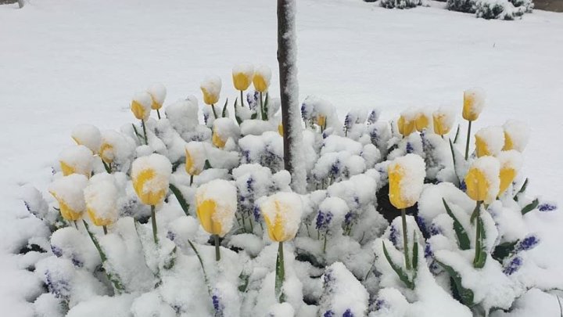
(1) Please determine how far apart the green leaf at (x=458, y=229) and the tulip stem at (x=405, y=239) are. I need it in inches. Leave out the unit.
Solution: 3.3
